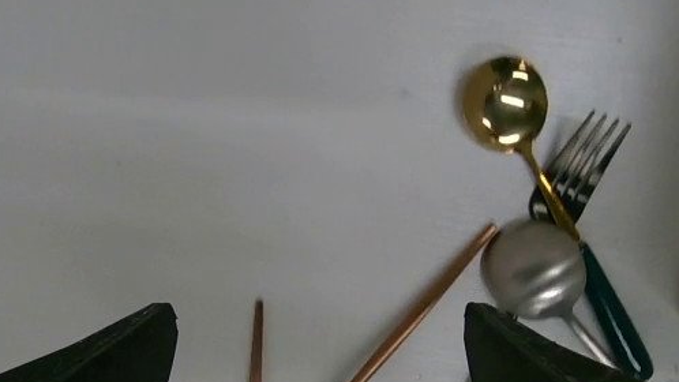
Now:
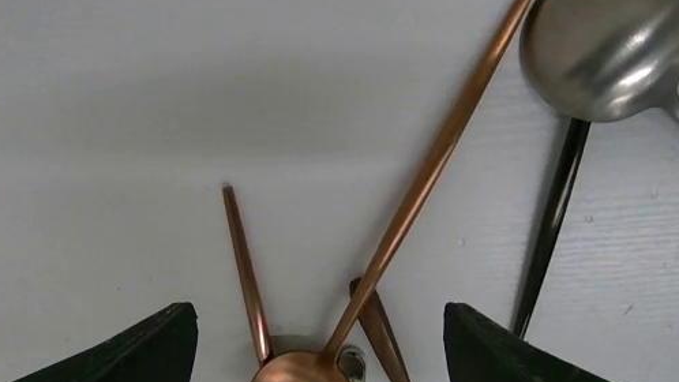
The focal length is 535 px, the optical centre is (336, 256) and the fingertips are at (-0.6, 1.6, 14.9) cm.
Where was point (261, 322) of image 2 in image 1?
out of view
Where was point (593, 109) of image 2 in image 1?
[521, 308]
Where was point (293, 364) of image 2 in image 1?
out of view
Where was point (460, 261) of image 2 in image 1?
out of view
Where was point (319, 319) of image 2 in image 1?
out of view
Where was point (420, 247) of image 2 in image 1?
[391, 375]
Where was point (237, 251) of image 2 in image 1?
[253, 350]
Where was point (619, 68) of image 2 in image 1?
[540, 287]
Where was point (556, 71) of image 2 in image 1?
[503, 277]
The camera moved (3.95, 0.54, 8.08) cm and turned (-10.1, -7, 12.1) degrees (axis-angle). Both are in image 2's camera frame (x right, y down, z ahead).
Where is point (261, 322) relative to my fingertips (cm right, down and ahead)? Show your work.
In image 1: out of view, so can't triangulate
Estimated depth ≈ 24.2 cm
Right of the camera = (x - centre x) · depth / focal length = (261 - 336) · 24.2 / 535 = -3.4 cm
Down from the camera = (y - centre y) · depth / focal length = (322 - 256) · 24.2 / 535 = 3.0 cm
Offset = (right, down, depth) - fingertips = (-3.4, 3.0, 24.2) - (-0.6, 1.6, 14.9) = (-2.8, 1.4, 9.3) cm
Would the fingertips close on that exact spot? no
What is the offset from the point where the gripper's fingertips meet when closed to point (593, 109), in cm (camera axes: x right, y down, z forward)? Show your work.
In image 1: (521, 308)
Lens distortion: small
Corrected for the turn = (521, 308) rotated by (10.1, 7, -12.1) degrees = (596, 165)
Shift in y = 165 - 109 = 56 px
Pixels from centre = 165 - 256 = -91 px
Depth = (focal length · move down - pixels from centre · move ahead) / shift = (535 · 0.54 - (-91) · 8.08) / 56 = (288.9 - (-735.28)) / 56 = 1024.18 / 56 = 18.3 cm
Right of the camera = (x - centre x) · depth / focal length = (593 - 336) · 18.3 / 535 = 8.8 cm
Down from the camera = (y - centre y) · depth / focal length = (109 - 256) · 18.3 / 535 = -5.0 cm
Offset = (right, down, depth) - fingertips = (8.8, -5.0, 18.3) - (-0.6, 1.6, 14.9) = (9.4, -6.6, 3.4) cm
Would the fingertips close on that exact spot? no
